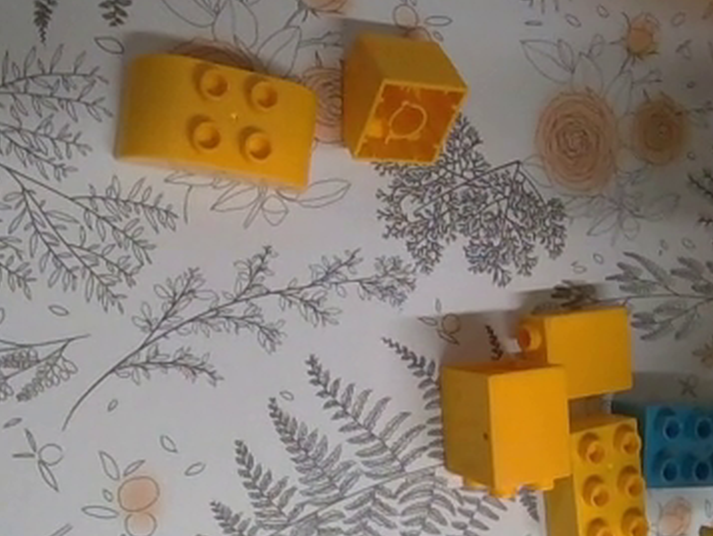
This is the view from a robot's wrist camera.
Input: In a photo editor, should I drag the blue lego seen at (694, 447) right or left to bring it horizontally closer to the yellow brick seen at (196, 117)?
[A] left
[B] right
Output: A
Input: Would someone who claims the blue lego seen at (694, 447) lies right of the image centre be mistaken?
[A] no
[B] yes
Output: A
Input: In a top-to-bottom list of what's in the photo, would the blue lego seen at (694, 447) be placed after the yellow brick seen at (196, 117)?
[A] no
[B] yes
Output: B
